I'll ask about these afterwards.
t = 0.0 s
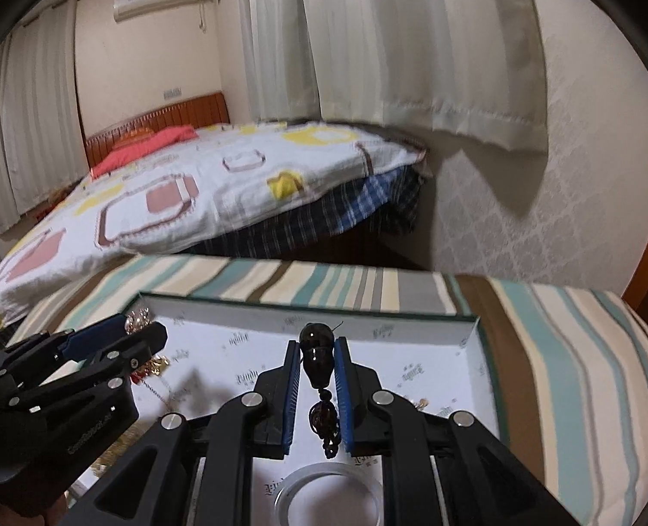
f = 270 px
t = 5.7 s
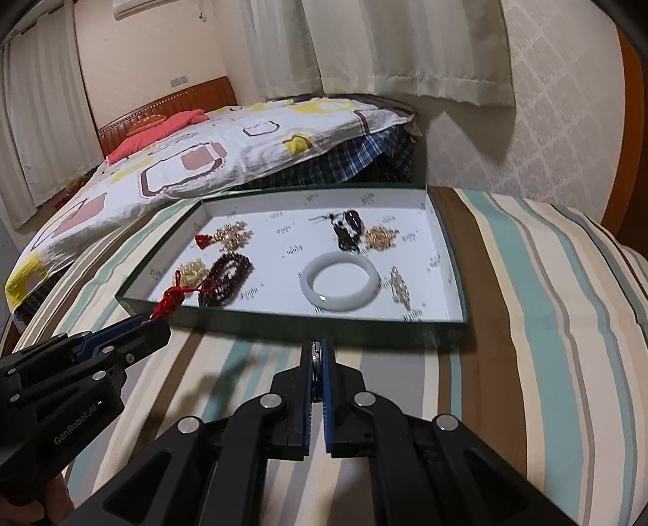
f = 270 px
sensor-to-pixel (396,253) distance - 265 mm
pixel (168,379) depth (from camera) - 181 mm
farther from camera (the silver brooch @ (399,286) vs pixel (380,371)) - the silver brooch @ (399,286)
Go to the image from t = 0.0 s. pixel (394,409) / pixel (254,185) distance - 589 mm
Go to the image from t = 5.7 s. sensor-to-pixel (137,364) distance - 193 mm
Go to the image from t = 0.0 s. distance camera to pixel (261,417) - 67 mm
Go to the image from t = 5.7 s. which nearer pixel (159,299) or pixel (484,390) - pixel (484,390)
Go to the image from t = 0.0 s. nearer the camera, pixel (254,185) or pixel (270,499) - pixel (270,499)
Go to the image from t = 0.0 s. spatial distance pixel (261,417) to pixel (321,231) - 647 mm
